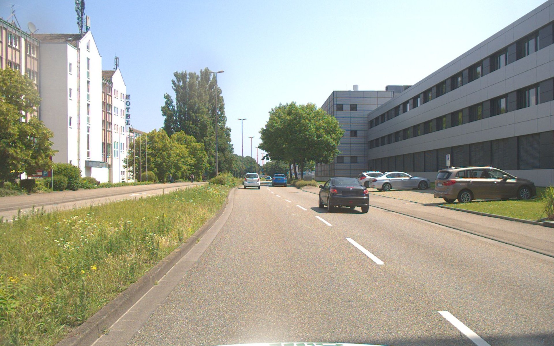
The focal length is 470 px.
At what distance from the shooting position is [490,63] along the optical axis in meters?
36.9

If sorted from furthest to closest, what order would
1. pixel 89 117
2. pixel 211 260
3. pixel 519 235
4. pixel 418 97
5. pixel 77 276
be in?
pixel 89 117 → pixel 418 97 → pixel 519 235 → pixel 211 260 → pixel 77 276

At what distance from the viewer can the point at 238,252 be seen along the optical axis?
30.3 feet

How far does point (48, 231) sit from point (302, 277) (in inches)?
170

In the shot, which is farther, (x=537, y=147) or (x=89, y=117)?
(x=89, y=117)

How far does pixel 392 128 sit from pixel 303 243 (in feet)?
187

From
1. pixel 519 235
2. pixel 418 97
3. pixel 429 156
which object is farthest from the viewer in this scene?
pixel 418 97

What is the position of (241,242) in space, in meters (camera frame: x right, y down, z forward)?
(-0.89, 1.55, 10.43)

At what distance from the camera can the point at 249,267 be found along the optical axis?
25.7 feet

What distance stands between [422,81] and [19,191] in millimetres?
40856

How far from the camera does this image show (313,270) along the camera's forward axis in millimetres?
7552

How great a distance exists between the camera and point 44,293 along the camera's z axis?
4891 millimetres

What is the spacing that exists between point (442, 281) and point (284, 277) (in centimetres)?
234

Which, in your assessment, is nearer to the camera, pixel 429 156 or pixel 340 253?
pixel 340 253

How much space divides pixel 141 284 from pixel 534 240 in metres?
9.08

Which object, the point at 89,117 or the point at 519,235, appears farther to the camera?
the point at 89,117

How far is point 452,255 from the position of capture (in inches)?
353

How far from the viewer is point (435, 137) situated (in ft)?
158

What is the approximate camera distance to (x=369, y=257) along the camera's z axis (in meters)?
8.80

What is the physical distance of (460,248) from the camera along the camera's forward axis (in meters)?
9.92

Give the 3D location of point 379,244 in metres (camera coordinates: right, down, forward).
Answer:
(2.18, 1.59, 10.39)

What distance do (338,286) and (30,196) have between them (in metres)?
34.9

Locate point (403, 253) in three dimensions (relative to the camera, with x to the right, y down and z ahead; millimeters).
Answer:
(2411, 1577, 9209)
